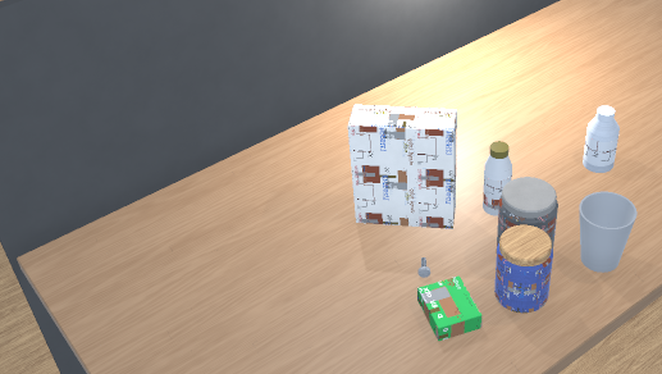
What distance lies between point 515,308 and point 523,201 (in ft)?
0.514

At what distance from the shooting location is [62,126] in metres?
1.369

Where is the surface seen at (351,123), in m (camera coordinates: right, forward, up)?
(0.032, 1.310, 0.097)

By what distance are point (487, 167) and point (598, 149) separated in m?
0.224

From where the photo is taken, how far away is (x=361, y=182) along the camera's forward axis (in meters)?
1.378

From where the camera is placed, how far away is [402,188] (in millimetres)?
1370

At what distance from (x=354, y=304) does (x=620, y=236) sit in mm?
409

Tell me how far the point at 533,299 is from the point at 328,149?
526 mm

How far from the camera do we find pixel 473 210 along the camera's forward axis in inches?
56.60

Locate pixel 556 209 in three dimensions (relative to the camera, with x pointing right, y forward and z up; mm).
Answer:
(336, 1260, -34)

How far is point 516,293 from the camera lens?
1230 mm

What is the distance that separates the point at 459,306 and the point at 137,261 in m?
0.530

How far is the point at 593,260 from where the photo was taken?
1.294 m

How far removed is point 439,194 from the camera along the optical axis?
136.3cm

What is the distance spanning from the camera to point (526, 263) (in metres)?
1.189

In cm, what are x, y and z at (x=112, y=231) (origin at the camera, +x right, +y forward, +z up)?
(-36.9, 147.6, -7.4)

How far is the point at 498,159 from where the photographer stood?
1.356 m

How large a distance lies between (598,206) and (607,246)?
7.4cm
